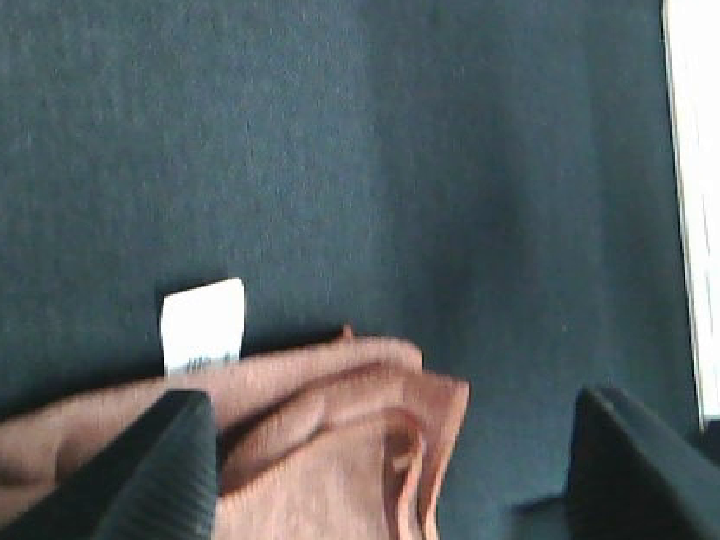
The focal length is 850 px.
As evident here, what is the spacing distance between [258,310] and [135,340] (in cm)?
4.4

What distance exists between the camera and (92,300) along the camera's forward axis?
0.768 ft

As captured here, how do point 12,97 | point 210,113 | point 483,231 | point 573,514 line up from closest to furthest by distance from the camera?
point 573,514 → point 12,97 → point 210,113 → point 483,231

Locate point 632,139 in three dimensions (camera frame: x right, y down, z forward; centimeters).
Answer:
(15.0, -7.2, 46.2)

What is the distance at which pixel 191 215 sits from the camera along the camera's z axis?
10.13 inches

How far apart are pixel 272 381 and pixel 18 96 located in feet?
0.365

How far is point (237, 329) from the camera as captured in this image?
267 millimetres

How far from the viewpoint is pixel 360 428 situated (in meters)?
0.297

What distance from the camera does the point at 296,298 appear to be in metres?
0.286

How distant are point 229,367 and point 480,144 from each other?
0.520 feet

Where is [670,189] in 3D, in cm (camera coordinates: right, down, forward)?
(18.2, -4.7, 49.4)

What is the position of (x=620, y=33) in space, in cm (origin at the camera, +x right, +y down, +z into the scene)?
(14.2, -12.9, 45.6)

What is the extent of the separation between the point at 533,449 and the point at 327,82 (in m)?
0.193

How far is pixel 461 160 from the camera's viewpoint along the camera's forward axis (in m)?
0.351

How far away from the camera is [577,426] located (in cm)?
11.7

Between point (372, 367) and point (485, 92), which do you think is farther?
point (485, 92)

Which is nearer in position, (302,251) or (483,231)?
(302,251)

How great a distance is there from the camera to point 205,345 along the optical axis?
0.848 feet

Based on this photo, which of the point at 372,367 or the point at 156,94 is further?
the point at 372,367

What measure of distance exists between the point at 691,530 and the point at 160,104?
204 mm

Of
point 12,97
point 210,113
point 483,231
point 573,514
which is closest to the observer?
point 573,514

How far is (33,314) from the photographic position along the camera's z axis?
0.732ft

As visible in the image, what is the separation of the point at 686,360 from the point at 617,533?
433mm
